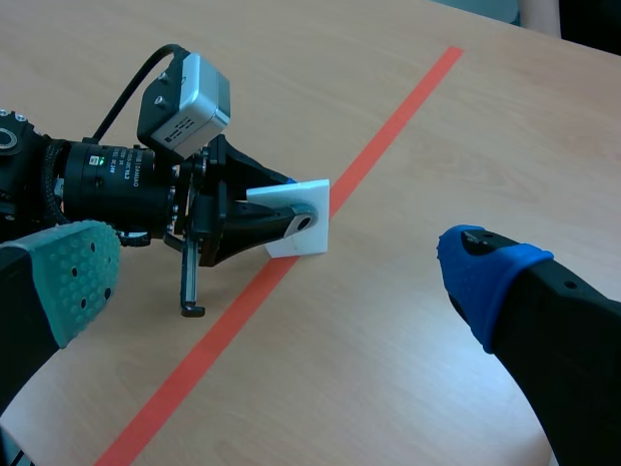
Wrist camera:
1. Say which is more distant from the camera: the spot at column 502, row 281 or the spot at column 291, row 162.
The spot at column 291, row 162.
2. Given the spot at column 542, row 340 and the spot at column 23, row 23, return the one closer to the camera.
The spot at column 542, row 340.
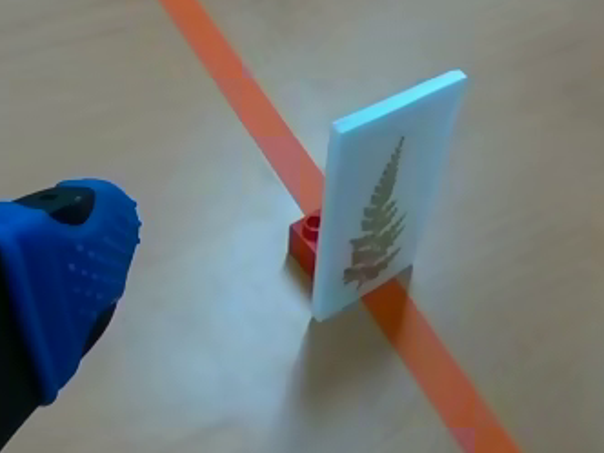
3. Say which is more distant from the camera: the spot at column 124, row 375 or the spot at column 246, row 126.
The spot at column 246, row 126.
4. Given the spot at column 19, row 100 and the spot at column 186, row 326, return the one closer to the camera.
The spot at column 186, row 326.
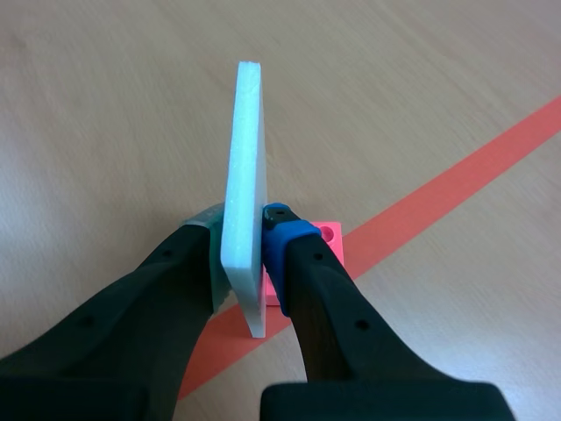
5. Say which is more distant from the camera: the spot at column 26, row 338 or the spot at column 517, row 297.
The spot at column 517, row 297.
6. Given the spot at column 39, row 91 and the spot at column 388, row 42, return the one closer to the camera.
The spot at column 39, row 91.
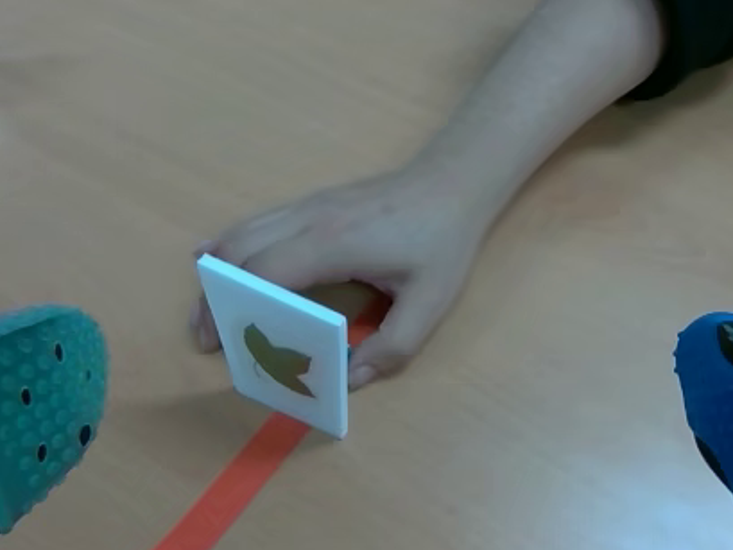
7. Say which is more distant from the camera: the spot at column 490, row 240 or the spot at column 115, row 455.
The spot at column 490, row 240.
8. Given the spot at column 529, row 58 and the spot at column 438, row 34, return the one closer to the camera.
The spot at column 529, row 58.
